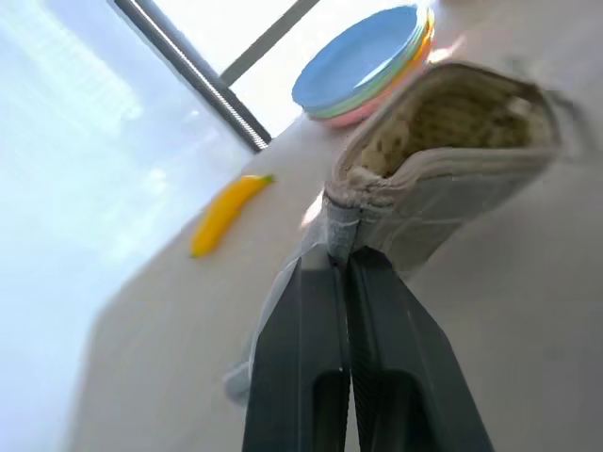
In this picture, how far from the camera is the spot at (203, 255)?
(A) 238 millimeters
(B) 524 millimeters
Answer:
B
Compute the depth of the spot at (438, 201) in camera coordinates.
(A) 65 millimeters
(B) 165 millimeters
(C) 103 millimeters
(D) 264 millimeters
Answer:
C
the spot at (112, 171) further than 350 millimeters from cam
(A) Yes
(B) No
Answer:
A
